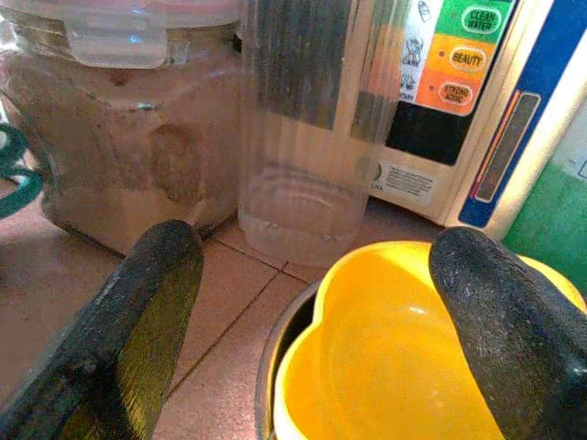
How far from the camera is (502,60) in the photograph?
0.197 meters

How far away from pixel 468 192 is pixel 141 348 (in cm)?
22.7

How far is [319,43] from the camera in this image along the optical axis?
187 millimetres

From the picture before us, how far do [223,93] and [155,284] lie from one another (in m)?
0.146

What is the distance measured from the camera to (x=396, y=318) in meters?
0.185

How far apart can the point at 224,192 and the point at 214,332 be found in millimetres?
84

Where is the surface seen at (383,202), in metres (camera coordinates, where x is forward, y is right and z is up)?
(0.294, 0.070, 0.014)

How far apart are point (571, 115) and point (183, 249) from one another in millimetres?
214

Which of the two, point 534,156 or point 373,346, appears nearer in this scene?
point 373,346

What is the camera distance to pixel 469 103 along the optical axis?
214 millimetres

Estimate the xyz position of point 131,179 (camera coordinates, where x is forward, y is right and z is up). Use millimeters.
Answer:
(184, -82, 20)

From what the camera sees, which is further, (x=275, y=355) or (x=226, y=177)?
(x=226, y=177)

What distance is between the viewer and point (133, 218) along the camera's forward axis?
0.199 metres

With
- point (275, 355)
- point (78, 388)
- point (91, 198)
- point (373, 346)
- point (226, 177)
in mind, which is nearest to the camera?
point (78, 388)

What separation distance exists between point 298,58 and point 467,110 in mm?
105

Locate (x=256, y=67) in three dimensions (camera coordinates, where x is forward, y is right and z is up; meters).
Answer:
(0.197, -0.021, 0.081)

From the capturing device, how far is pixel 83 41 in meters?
0.152

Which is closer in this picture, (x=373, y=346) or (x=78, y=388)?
(x=78, y=388)

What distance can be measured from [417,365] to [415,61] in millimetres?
169

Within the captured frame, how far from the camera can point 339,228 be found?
0.823ft

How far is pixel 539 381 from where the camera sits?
0.199 feet

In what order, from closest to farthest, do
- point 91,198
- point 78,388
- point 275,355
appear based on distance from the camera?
point 78,388 → point 275,355 → point 91,198

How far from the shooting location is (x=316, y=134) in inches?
8.86
